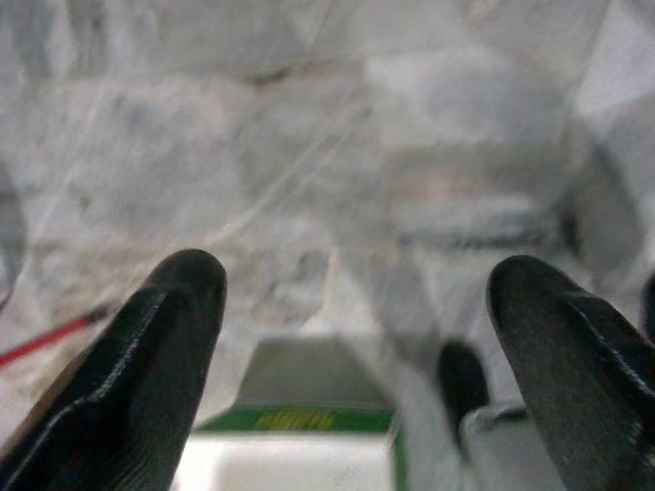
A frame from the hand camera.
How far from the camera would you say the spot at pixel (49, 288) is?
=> 0.885 metres
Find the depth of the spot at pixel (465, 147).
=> 0.668 metres
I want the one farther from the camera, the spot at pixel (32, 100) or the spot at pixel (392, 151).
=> the spot at pixel (32, 100)
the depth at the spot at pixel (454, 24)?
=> 0.681 metres
